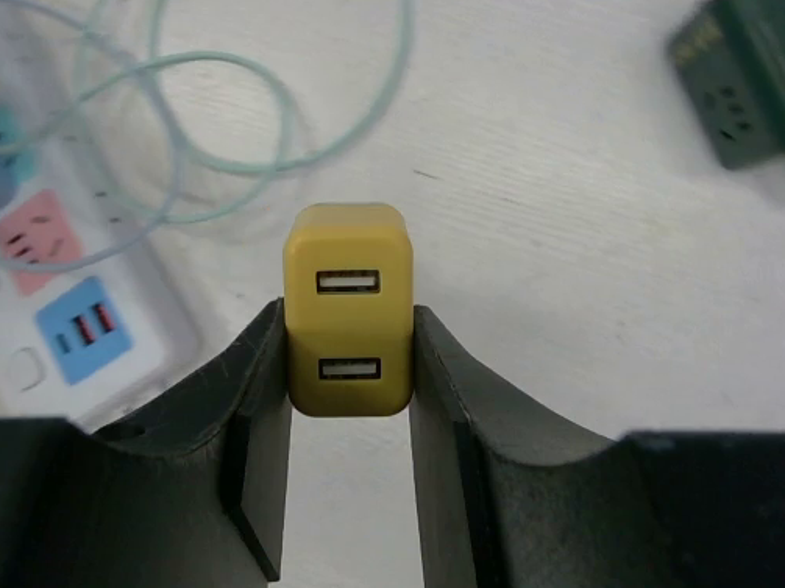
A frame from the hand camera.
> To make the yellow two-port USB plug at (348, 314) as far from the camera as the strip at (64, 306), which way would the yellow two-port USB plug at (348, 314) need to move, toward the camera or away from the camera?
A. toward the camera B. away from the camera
B
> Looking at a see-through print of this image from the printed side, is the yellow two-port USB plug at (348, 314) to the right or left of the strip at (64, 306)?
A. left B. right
B
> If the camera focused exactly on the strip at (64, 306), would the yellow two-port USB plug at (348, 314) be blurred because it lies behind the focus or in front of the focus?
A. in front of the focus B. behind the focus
A
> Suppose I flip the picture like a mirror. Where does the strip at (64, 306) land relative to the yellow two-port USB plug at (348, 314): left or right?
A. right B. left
A
